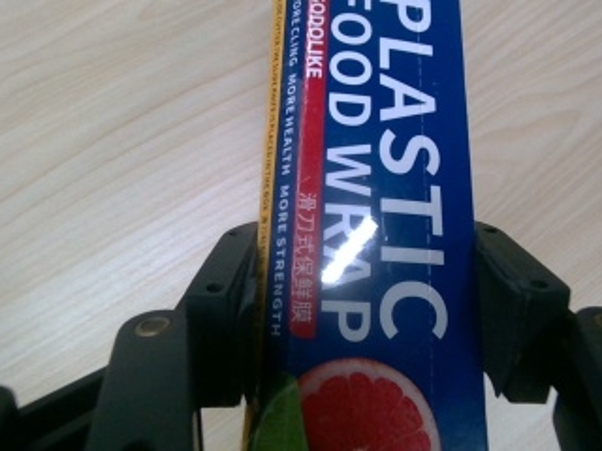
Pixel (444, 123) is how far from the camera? about 0.10 metres
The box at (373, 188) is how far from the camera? about 0.09 metres
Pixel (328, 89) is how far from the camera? about 0.10 metres
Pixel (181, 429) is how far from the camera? about 0.05 metres
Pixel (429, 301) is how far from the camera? about 0.08 metres
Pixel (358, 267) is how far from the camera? about 0.08 metres
